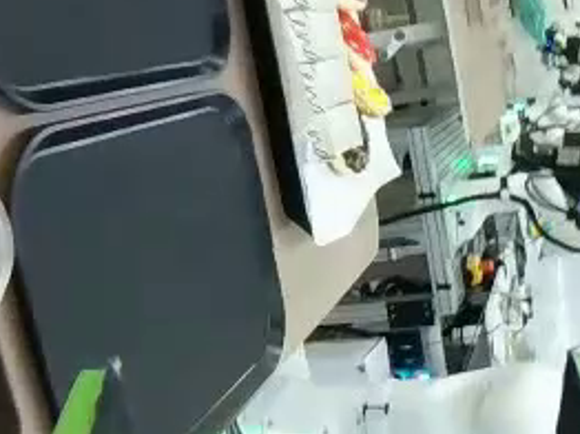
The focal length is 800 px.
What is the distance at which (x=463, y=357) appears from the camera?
2.865 m

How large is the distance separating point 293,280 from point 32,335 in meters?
0.408

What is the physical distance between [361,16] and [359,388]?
1.655 feet

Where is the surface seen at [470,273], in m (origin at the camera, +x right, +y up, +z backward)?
(0.648, -0.211, -2.855)

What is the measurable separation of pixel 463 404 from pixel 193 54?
636 mm

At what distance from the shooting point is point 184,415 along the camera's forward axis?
23.64 inches

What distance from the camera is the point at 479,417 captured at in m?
1.040

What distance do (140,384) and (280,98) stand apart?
36.5cm

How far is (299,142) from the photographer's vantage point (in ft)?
2.572

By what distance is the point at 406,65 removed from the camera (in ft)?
9.226

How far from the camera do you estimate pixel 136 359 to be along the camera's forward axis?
54.8 centimetres

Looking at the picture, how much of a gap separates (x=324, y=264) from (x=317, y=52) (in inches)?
9.65

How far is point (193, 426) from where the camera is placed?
0.607 m

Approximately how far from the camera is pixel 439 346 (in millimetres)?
2871

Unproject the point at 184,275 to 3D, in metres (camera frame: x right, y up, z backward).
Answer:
(-0.082, -0.047, -0.624)

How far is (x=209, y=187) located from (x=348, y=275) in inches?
13.78

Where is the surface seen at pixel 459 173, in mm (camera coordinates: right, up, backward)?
(585, 144, -2734)

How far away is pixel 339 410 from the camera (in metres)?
1.099
